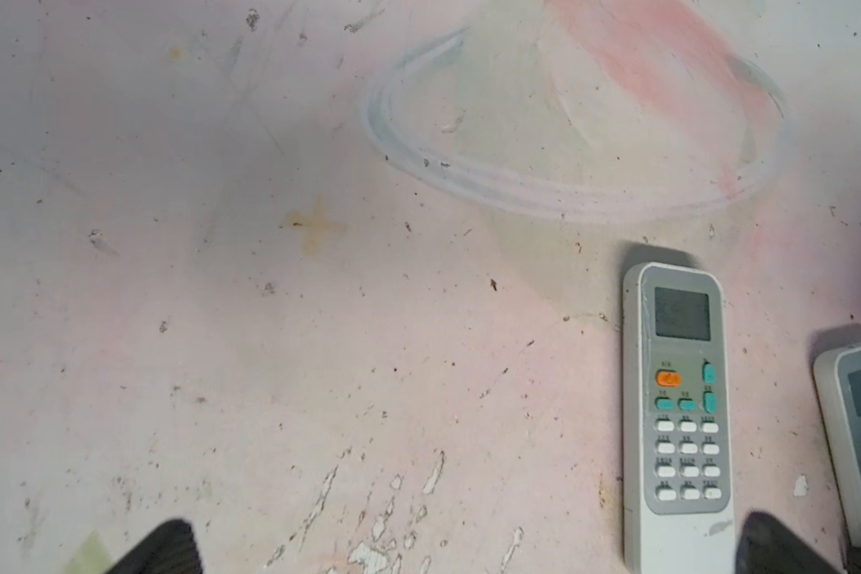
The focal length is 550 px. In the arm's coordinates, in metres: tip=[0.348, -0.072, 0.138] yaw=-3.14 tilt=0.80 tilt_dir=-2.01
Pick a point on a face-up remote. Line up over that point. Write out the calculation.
Face-up remote: pixel (682, 539)
Going straight down, the gripper lands at: (316, 446)
Offset right in the picture ≈ 0.160 m
Offset up in the picture ≈ -0.043 m
Picture right, in the arm's axes = (cos(yaw), sin(yaw)) = (cos(-3.14), sin(-3.14)) = (-1.000, -0.002)
Picture up, in the arm's axes = (-sin(yaw), cos(yaw)) = (0.002, -1.000)
Move = offset right * picture right + offset up * picture up = 0.160 * (-1.000, -0.002) + (-0.043) * (0.002, -1.000) = (-0.160, 0.043) m
New position = tip + move = (0.348, -0.072) + (-0.160, 0.043) = (0.188, -0.029) m
Distance to move = sqrt((-0.160)^2 + 0.043^2) = 0.166 m
Lined up before moving (within 0.02 m)? 0.166 >= 0.02, so no
